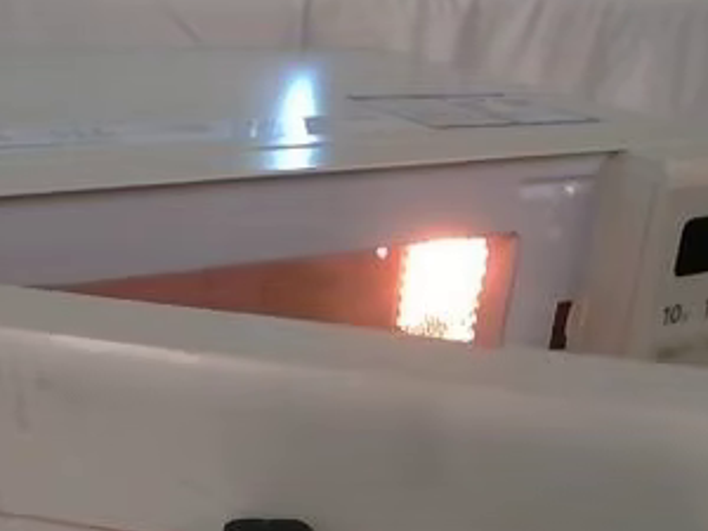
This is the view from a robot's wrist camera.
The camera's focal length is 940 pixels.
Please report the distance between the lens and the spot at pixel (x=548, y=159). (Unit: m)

0.357 meters.

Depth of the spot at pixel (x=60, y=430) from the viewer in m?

0.171 meters.

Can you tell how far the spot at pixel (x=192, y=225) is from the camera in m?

0.276 meters.

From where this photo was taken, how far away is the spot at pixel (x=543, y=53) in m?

0.745 meters.

